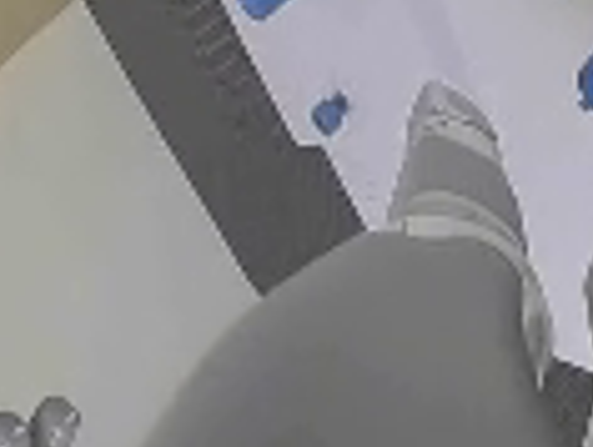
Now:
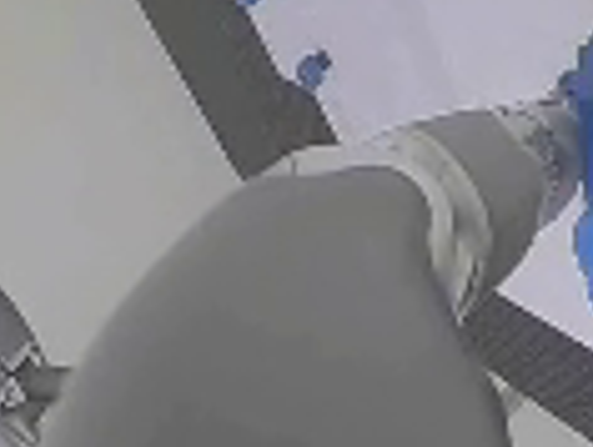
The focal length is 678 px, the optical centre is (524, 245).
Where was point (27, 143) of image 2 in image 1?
[43, 283]
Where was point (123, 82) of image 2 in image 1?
[138, 221]
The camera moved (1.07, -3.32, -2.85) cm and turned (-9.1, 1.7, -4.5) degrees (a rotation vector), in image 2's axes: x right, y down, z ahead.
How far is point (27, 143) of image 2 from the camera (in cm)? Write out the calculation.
Match in image 1: (43, 283)
Lens distortion: too large to triangulate
Estimated depth ≈ 117.0 cm
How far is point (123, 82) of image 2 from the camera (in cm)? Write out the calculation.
Match in image 1: (138, 221)
Lens distortion: too large to triangulate
Estimated depth ≈ 130.0 cm
